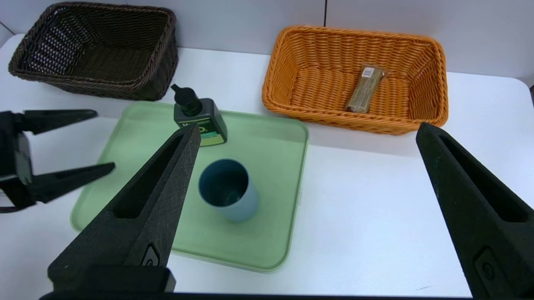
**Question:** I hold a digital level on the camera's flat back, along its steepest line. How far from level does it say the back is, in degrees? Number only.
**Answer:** 28

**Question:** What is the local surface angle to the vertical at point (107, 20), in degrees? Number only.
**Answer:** 7

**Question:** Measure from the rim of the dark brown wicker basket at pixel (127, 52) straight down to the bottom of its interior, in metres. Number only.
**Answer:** 0.10

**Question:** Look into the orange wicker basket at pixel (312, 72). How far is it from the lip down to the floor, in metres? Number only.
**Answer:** 0.08

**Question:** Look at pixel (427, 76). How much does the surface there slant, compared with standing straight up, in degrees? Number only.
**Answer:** 18

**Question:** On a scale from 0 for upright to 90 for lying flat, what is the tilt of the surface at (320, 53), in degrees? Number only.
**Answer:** 15

